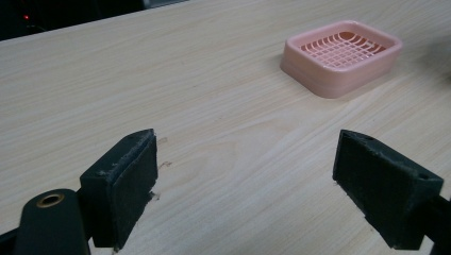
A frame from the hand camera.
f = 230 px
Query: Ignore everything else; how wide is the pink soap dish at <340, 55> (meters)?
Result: 0.13 m
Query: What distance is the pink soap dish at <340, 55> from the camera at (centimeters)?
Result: 28 cm
